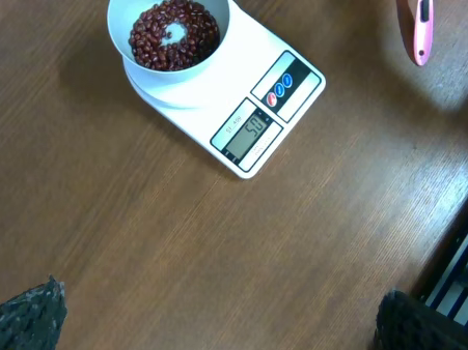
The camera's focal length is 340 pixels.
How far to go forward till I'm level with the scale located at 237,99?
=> Around 31.1 cm to go.
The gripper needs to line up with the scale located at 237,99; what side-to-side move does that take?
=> Just about 1.1 cm right.
